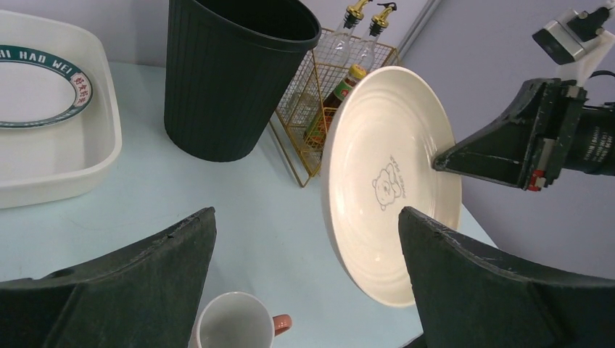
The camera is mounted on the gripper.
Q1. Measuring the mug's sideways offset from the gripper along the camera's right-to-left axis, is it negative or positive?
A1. positive

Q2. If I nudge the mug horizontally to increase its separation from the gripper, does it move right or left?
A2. left

